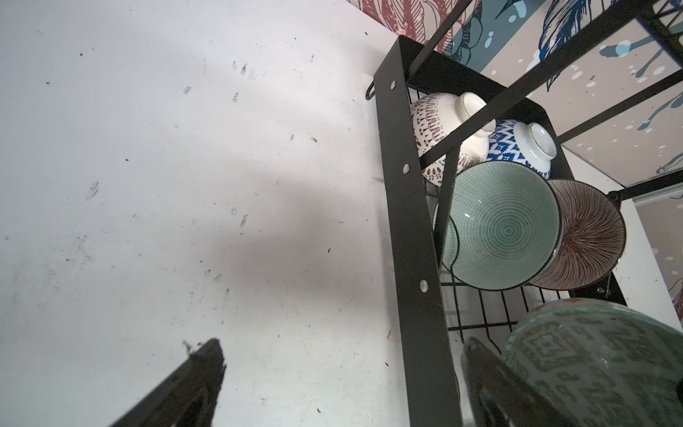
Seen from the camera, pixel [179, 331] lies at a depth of 16.5 cm.
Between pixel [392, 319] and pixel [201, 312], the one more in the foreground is pixel [201, 312].
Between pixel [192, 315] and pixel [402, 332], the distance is 15.7 cm.
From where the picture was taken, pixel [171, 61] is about 22.3 cm away.
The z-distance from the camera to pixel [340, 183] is 25.7 cm.
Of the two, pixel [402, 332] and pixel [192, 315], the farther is pixel [402, 332].
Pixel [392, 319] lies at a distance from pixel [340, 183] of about 13.2 cm.
